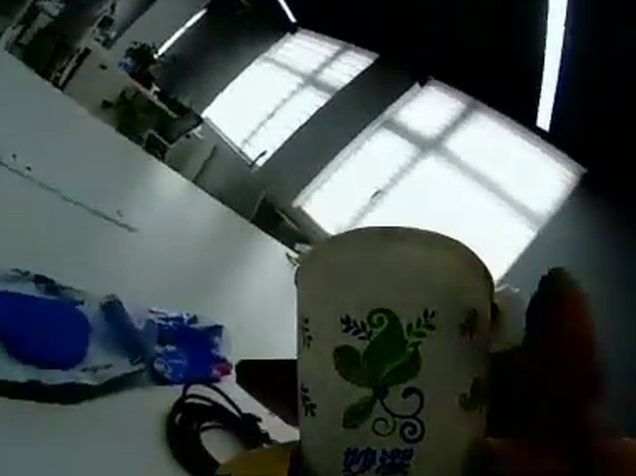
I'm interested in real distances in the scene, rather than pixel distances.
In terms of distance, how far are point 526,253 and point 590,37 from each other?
64.88 inches

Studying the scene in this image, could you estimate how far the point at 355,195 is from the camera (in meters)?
3.031

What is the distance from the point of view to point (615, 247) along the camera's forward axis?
1.881 meters

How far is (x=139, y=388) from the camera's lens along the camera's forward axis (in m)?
0.274

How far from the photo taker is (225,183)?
3770mm

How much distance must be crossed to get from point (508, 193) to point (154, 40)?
5.629 m

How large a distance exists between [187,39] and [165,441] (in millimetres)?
7337

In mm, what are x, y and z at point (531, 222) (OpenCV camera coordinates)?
(1576, -164, 2279)

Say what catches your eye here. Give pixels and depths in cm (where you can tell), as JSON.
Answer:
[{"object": "blue wipes pack", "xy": [32, 335]}, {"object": "small blue packet", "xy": [187, 345], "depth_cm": 38.3}, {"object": "paper cup", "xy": [393, 376], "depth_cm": 8.5}, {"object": "coiled black cable", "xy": [207, 426]}]

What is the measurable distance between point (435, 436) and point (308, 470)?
0.040m

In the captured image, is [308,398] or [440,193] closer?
[308,398]

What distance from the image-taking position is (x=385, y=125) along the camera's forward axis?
125.74 inches

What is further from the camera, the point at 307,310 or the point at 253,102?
the point at 253,102

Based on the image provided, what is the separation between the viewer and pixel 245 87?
4.481m

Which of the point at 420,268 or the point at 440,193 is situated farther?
the point at 440,193

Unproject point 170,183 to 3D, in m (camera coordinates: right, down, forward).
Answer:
(-0.455, -0.174, 1.004)

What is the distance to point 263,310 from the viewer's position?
0.738 metres

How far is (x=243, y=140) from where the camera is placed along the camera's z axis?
4.016 metres
